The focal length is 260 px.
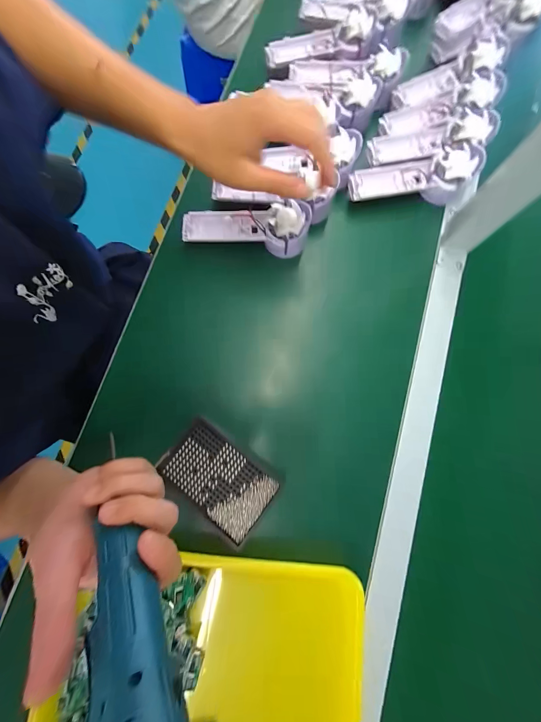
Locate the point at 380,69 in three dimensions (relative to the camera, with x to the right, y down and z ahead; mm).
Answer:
(167, -440, 392)

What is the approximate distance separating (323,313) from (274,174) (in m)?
0.33

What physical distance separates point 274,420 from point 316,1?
0.73 metres

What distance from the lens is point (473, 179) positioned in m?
0.35

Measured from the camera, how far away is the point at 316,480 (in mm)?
445

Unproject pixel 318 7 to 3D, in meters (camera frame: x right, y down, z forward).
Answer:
(0.079, -0.586, 0.431)

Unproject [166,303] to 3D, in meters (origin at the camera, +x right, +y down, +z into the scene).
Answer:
(-0.207, -0.114, 0.515)

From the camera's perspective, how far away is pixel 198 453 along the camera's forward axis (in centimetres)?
32.2

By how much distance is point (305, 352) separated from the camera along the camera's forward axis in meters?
0.56

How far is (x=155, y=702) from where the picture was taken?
122 millimetres

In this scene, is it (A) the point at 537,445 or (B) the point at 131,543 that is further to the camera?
(A) the point at 537,445

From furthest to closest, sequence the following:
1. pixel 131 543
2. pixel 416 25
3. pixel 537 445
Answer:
pixel 416 25 > pixel 537 445 > pixel 131 543

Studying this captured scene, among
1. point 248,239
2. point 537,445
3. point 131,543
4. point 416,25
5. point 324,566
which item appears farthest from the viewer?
point 416,25

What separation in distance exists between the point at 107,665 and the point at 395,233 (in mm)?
567

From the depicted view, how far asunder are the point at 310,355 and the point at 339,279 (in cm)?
16.3

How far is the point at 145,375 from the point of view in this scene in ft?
1.70

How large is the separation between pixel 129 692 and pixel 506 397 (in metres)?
0.57

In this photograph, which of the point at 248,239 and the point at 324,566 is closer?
the point at 324,566

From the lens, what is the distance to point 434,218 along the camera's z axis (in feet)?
1.34

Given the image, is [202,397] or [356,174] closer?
[356,174]

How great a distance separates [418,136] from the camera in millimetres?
393

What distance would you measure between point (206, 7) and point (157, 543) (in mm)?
1154

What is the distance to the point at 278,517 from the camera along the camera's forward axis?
395 millimetres
